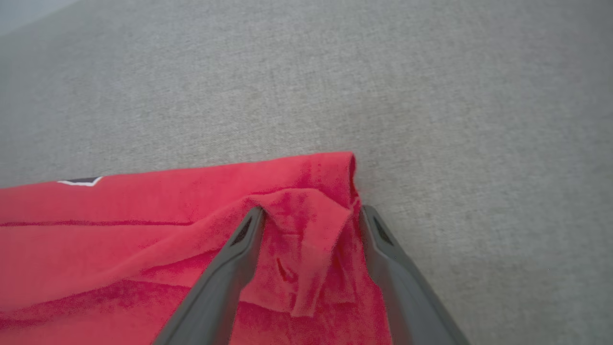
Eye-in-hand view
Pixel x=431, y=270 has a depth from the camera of 106 mm.
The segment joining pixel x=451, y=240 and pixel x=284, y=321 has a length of 84 mm.
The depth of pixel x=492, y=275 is 102 mm.
